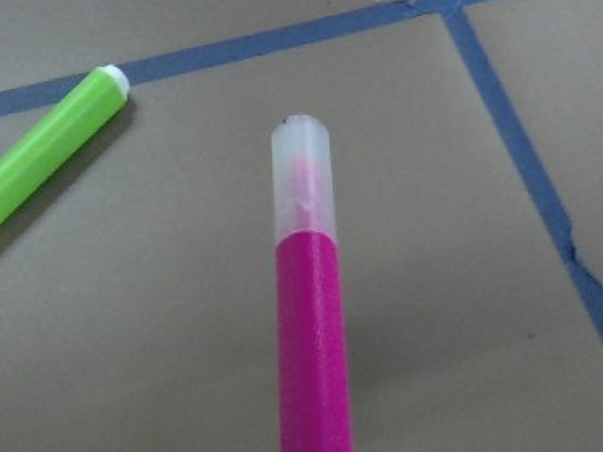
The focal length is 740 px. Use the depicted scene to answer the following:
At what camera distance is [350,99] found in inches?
10.96

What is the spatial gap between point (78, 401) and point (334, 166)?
0.389ft

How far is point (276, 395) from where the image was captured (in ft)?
0.756

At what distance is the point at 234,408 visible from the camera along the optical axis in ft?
0.747

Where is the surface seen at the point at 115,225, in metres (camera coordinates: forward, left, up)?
(0.250, 0.063, 0.000)

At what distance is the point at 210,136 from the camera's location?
0.876 feet

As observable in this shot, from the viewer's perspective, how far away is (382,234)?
10.12 inches

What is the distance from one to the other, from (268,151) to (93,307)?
8.2 cm

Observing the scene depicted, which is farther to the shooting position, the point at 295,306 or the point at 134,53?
the point at 134,53

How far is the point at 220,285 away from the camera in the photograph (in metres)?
0.244

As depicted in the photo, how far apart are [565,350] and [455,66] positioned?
114mm

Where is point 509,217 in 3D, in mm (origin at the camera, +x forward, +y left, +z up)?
(264, -73, 3)

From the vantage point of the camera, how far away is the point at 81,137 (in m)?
0.253

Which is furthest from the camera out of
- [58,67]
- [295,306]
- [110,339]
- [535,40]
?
[535,40]

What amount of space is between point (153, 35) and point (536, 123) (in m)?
0.147

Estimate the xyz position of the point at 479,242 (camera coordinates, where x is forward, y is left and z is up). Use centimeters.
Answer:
(25.9, -6.1, -0.6)

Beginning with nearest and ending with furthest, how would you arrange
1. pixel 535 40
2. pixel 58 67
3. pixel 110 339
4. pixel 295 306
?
pixel 295 306 < pixel 110 339 < pixel 58 67 < pixel 535 40

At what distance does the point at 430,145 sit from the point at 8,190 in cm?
14.8

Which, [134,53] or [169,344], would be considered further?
[134,53]

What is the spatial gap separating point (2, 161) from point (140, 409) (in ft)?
0.307

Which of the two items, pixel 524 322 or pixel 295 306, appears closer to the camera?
pixel 295 306

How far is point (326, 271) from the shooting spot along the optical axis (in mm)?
172

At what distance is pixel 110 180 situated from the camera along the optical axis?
25.6 centimetres
